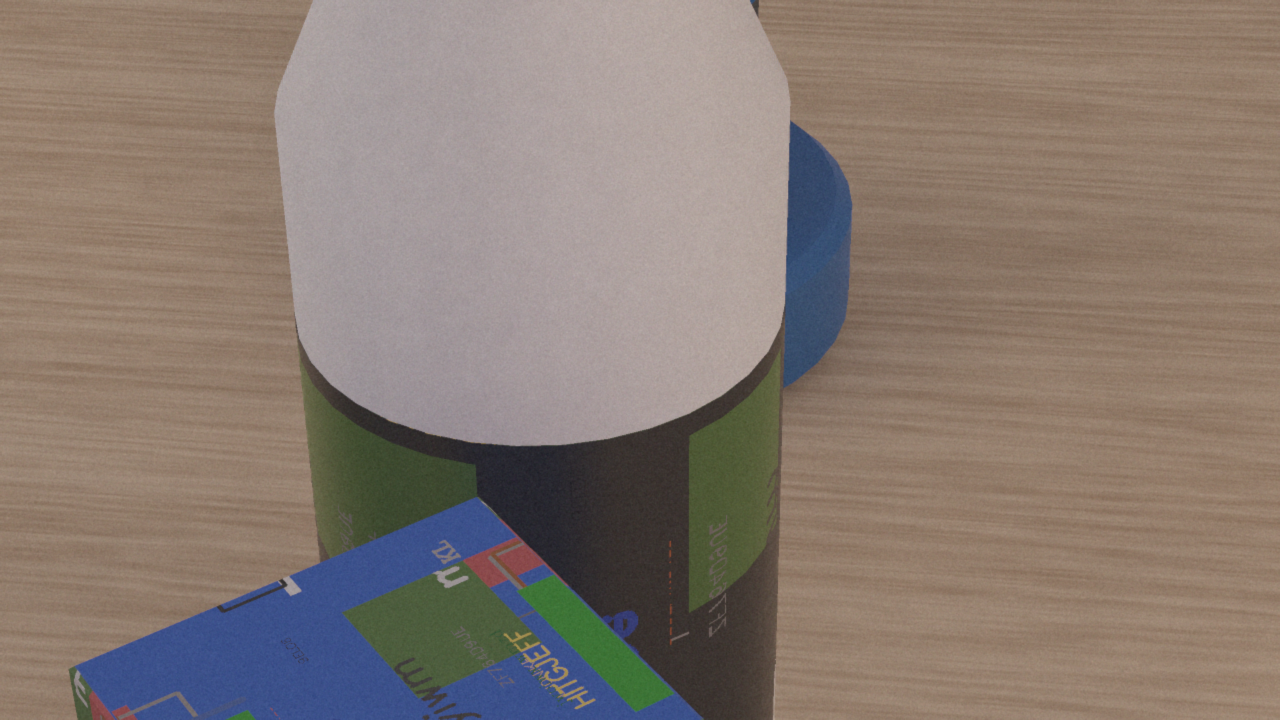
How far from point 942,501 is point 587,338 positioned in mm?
251

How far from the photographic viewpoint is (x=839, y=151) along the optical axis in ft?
2.425

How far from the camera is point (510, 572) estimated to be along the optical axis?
34.3cm

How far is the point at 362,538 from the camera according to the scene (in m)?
0.414

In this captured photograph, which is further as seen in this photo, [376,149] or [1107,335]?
[1107,335]

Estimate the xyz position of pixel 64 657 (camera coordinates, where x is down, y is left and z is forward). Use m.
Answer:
(0.064, 0.123, 0.575)

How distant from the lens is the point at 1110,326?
671mm

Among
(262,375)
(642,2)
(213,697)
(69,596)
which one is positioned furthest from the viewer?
(262,375)

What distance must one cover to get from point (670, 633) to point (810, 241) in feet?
0.775

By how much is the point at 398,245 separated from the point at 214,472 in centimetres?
26.5

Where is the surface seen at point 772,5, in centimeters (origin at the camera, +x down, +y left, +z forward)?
(-10.6, -4.0, 80.7)

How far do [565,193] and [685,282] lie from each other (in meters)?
0.025

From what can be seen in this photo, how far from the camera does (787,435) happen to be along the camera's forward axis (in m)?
0.636

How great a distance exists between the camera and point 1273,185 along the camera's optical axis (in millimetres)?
723

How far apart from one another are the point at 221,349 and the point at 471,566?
0.334 meters

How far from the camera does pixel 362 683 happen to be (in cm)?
32.6

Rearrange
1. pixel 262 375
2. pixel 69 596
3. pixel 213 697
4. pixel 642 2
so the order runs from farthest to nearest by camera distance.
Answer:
pixel 262 375, pixel 69 596, pixel 642 2, pixel 213 697

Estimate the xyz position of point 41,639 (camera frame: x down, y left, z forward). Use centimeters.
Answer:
(6.0, 12.9, 58.0)

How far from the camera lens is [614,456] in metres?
0.392

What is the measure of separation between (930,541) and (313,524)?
139mm

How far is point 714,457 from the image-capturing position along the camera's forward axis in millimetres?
403

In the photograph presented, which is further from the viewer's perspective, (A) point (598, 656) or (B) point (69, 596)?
(B) point (69, 596)

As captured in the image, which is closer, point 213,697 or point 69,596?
point 213,697
